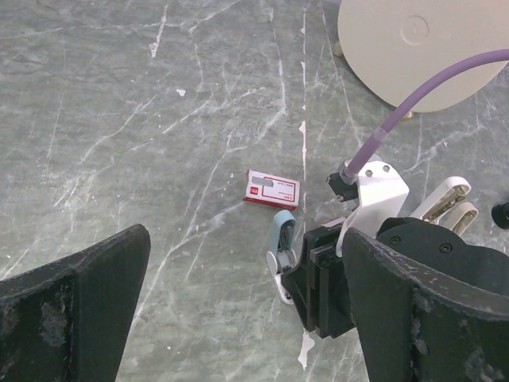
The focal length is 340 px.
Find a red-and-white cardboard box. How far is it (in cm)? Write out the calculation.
Location: (272, 190)
Opposite edges: (246, 185), (298, 196)
Span in pixels = √((298 − 246)² + (196 − 185)²) = 53 px
Physical span ≈ 6.8 cm
Distance = focal length × physical span ÷ span in pixels = 340 × 6.8 ÷ 53 = 43.6 cm
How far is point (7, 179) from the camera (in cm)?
36.3
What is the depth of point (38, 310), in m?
0.075
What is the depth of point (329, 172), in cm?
48.7
